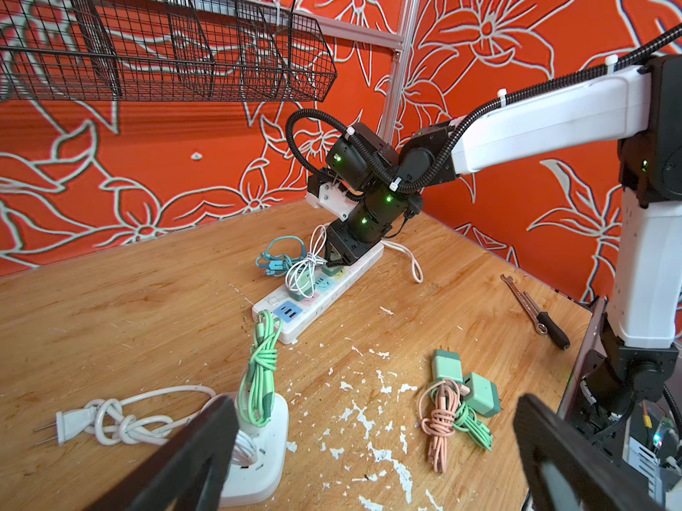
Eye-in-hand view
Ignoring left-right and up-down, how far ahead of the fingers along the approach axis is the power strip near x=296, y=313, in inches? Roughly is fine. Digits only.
12
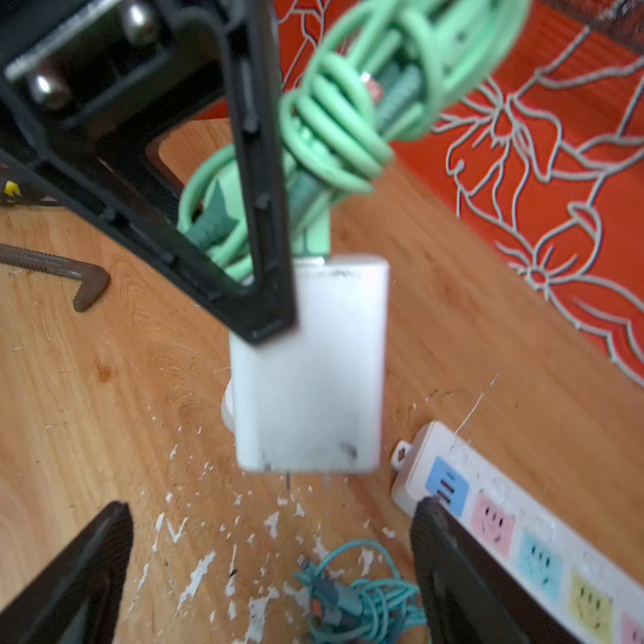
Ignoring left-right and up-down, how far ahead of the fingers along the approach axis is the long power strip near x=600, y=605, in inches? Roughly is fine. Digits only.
4
